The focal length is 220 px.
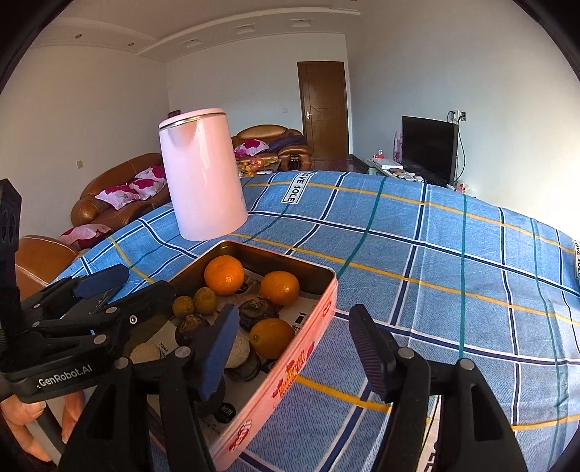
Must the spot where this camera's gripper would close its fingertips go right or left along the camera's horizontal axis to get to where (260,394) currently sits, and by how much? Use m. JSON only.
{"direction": "left", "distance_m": 0.021}

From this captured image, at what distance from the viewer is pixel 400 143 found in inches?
75.00

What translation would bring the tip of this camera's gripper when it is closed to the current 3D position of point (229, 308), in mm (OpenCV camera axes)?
(-33, -7, -21)

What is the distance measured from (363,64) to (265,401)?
154.53 inches

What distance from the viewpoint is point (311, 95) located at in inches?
136.23

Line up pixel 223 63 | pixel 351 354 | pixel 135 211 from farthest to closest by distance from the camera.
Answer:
pixel 223 63 → pixel 135 211 → pixel 351 354

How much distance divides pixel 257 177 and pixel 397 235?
0.343m

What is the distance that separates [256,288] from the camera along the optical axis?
252 mm

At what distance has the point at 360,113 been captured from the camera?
3.139 metres

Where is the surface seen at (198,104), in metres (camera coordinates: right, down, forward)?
(-1.810, -2.780, 3.308)

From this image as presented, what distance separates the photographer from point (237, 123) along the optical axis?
3613 mm

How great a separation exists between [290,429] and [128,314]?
0.132 metres

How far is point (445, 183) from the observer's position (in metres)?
1.232

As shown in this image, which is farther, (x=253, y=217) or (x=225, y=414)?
(x=253, y=217)

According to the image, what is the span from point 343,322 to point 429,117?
2.080 metres

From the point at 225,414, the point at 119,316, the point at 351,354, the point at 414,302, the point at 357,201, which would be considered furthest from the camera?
the point at 357,201

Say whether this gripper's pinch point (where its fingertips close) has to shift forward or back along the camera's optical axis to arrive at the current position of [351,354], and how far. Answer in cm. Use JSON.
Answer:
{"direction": "forward", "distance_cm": 4.3}

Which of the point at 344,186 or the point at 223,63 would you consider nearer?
the point at 344,186

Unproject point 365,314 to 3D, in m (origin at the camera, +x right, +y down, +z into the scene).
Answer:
(0.035, 0.031, 0.101)

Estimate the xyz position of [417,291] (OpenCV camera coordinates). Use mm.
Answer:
(141, 46, 220)

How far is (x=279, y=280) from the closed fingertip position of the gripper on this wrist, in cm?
8.8

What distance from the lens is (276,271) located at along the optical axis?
226 millimetres

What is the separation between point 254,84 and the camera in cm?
323.0

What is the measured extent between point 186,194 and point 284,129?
3.723 meters

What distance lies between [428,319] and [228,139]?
14.84 inches

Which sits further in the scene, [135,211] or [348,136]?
[348,136]

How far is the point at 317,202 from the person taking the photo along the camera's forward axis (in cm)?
38.8
